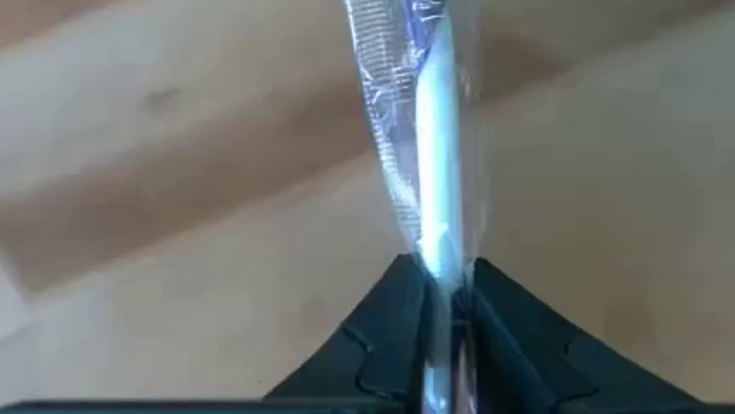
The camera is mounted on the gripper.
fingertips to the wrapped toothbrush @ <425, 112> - 1.3 inches
